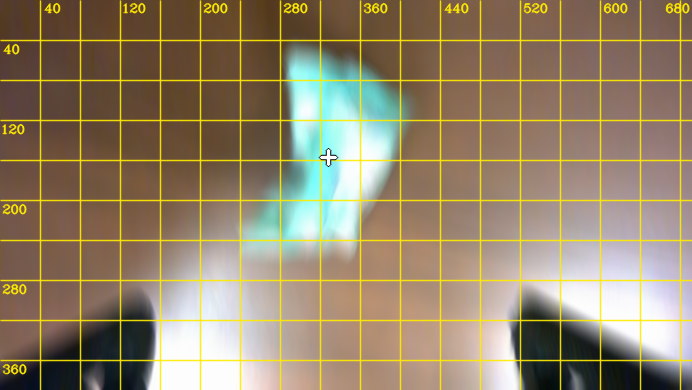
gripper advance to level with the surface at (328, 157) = 11.5 cm
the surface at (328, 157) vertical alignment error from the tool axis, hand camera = Up: 0.5 cm
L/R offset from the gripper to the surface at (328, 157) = Left: 0.9 cm
